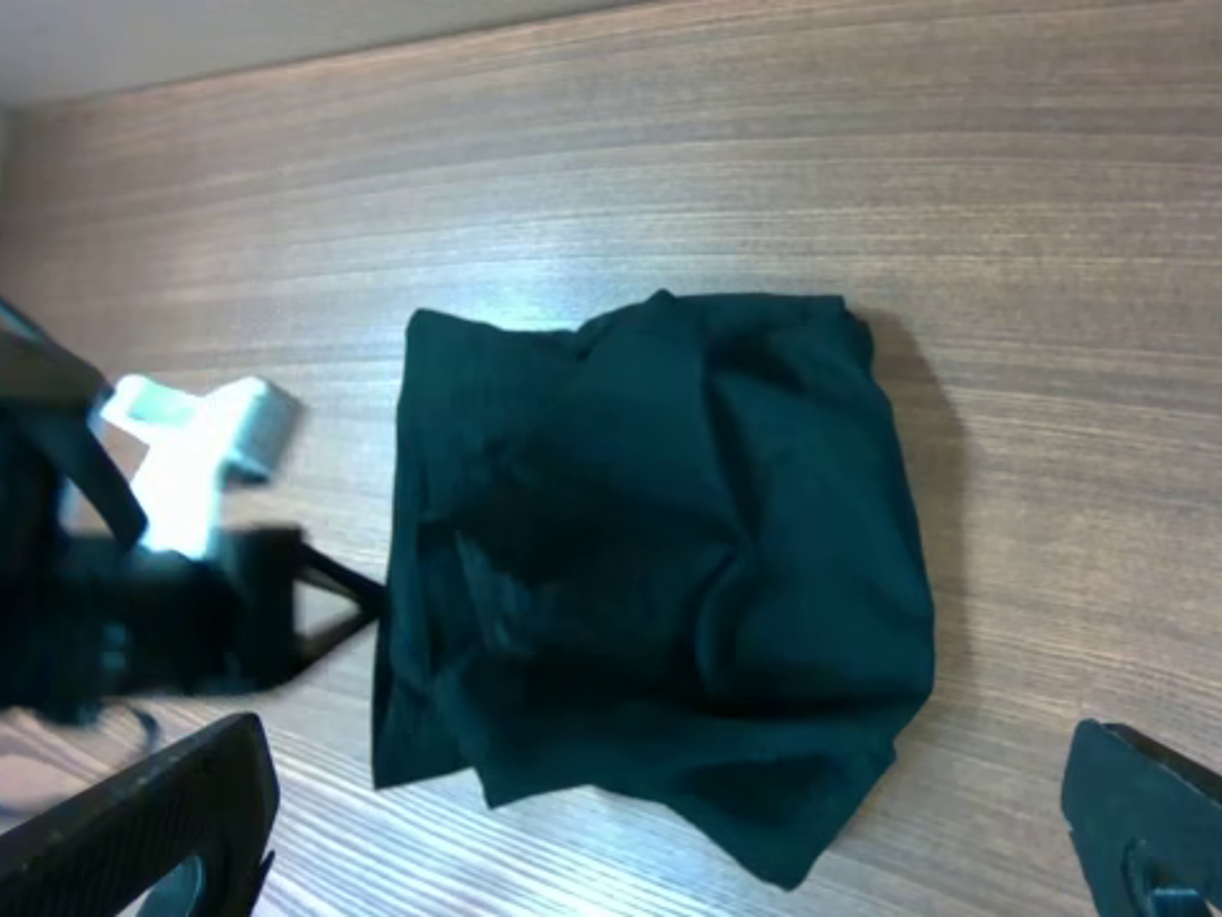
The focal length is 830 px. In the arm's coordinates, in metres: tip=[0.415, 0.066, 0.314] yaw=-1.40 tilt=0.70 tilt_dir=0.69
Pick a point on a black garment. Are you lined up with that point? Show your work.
Black garment: pixel (658, 627)
Going straight down, the gripper lands at: (951, 639)
Error right in the image: about -0.131 m
Error up in the image: about 0.003 m
Image right, in the arm's axes = (cos(yaw), sin(yaw)) = (cos(-1.40), sin(-1.40)) = (0.170, -0.985)
Image up, in the arm's axes = (-sin(yaw), cos(yaw)) = (0.985, 0.170)
Move = error right * image right + error up * image up = -0.131 * (0.170, -0.985) + 0.003 * (0.985, 0.170) = (-0.019, 0.130) m
Target = tip + move = (0.415, 0.066) + (-0.019, 0.130) = (0.396, 0.196) m
Distance to move = sqrt((-0.019)^2 + 0.130^2) = 0.131 m
Lined up (within 0.02 m)? 0.131 >= 0.02, so no
